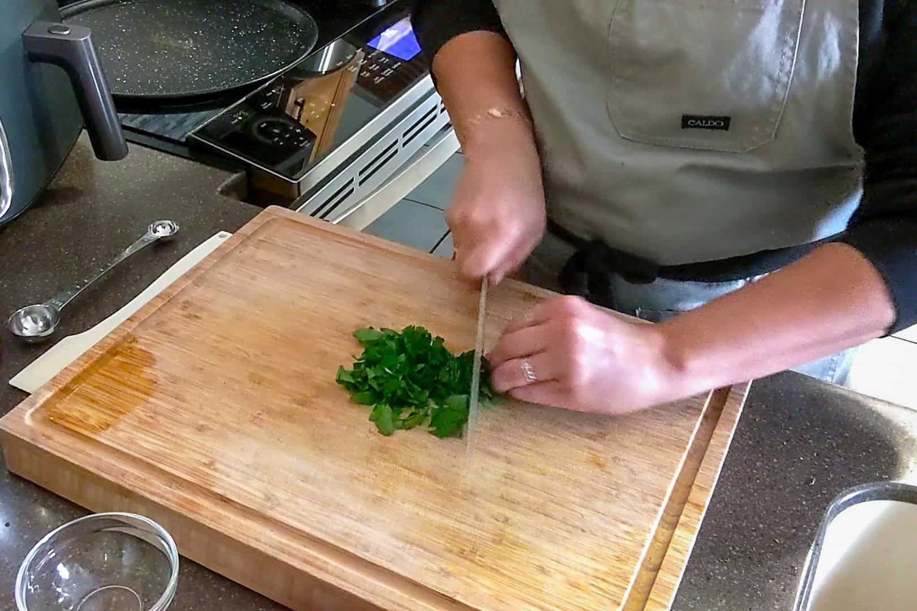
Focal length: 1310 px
Out of the oven control panel at column 318, row 102 and the chef's knife at column 476, row 371, the one further from the camera is the oven control panel.
The distance between the lens and the white cutting mat at column 108, row 325 is 125.4 cm.
In camera coordinates, point column 520, row 484 has a depth of 110.8 cm.
The camera's distance to point column 19, row 517 comes out to 110.7 cm.
